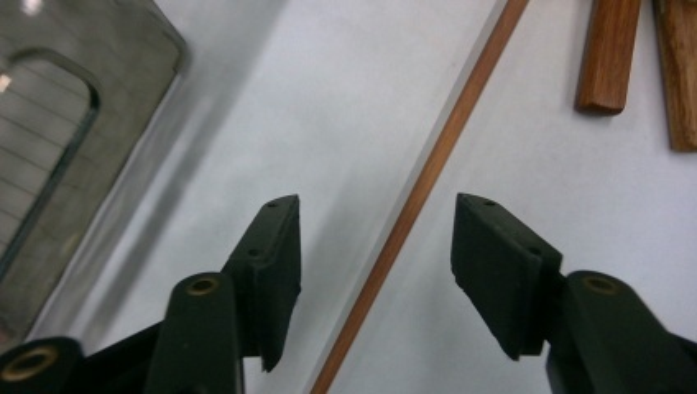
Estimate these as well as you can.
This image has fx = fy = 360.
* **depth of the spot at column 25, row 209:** 134 millimeters
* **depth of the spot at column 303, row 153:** 142 millimeters
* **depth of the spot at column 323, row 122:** 143 millimeters
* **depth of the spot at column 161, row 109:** 140 millimeters
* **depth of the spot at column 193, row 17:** 143 millimeters
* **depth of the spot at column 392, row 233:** 142 millimeters
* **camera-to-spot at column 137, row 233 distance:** 137 millimeters
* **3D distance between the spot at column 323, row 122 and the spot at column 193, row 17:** 68 millimeters
